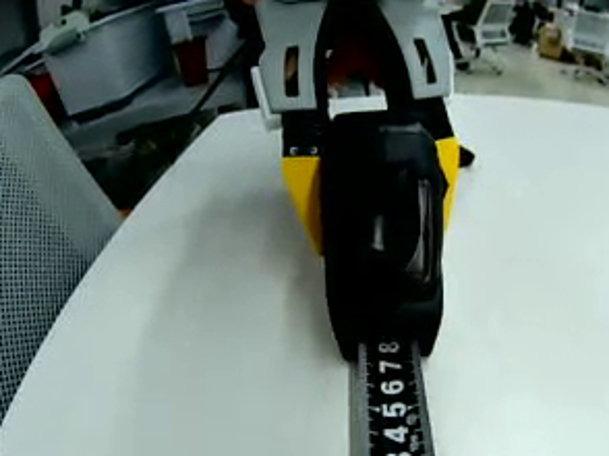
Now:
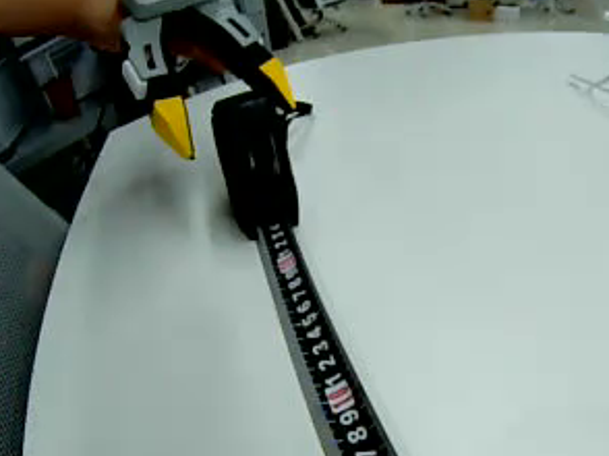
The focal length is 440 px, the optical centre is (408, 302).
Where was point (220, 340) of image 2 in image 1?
out of view
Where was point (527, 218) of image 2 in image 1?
out of view
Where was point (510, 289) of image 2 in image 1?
out of view
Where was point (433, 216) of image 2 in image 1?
out of view
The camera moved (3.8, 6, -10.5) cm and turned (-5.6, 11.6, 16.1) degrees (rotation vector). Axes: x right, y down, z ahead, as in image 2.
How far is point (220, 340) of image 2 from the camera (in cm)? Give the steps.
Same point in image 1: out of view, so can't triangulate
Depth by eye ≈ 21.5 cm
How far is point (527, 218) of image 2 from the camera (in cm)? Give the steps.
Same point in image 1: out of view, so can't triangulate
Depth by eye ≈ 26.4 cm
